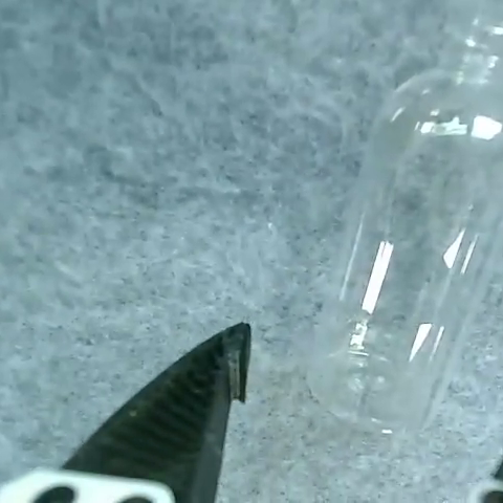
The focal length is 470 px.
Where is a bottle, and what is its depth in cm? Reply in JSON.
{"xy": [444, 173], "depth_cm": 14.4}
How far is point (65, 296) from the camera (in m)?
0.154
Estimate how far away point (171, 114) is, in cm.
13.7
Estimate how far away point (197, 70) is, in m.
0.133
